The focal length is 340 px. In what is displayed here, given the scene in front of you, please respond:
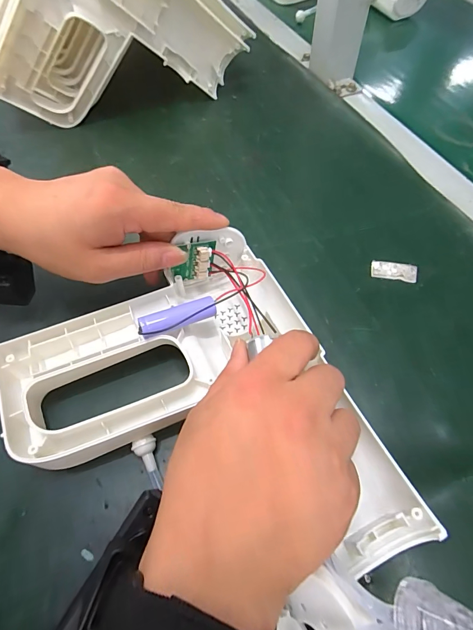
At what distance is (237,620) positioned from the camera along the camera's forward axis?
0.111 m

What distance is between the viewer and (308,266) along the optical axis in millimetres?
280

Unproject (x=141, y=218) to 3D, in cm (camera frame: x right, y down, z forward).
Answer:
(-5.4, -5.5, 19.4)

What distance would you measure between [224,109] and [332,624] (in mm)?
446

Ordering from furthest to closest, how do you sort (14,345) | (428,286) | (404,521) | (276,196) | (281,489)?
(276,196)
(428,286)
(14,345)
(404,521)
(281,489)

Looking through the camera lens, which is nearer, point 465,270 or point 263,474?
point 263,474

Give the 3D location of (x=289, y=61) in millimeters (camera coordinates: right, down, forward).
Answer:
(67, -325, 439)

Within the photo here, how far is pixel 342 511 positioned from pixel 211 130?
0.375 m

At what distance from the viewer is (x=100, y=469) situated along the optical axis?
209 millimetres

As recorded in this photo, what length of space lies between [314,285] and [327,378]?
0.393ft

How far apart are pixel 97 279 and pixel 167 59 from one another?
0.957 feet

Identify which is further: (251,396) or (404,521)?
(404,521)

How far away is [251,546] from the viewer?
123 mm

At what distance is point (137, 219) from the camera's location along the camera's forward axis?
7.62 inches

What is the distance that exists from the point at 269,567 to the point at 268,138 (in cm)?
36.8

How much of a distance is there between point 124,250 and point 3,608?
20.0 centimetres

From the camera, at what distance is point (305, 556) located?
130 mm

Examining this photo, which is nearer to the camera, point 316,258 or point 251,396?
point 251,396

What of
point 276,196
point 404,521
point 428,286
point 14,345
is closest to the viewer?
point 404,521

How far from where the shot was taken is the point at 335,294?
26.6 cm

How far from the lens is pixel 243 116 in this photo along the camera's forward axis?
0.385 m

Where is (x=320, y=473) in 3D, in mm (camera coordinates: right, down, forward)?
(33, 62, 135)

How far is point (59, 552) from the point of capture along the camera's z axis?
18.8 cm
